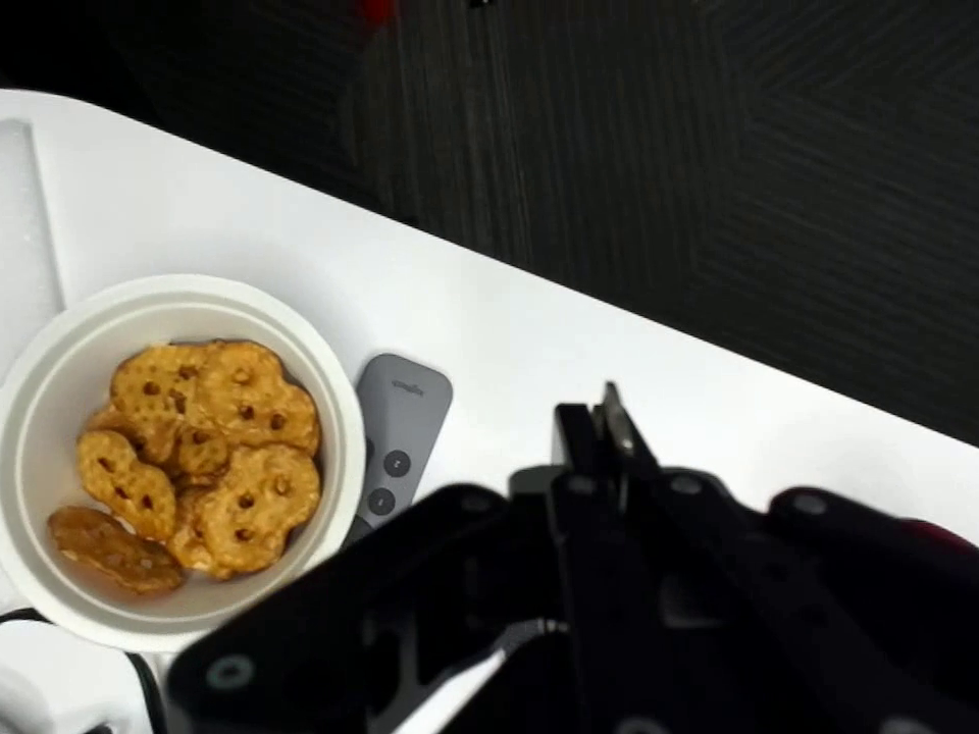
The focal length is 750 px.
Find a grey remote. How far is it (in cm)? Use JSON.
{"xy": [407, 409], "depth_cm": 36.6}
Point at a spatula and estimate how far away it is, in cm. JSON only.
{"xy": [620, 428], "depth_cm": 15.3}
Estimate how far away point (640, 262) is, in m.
1.189
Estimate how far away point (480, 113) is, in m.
1.214
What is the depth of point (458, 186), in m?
1.191
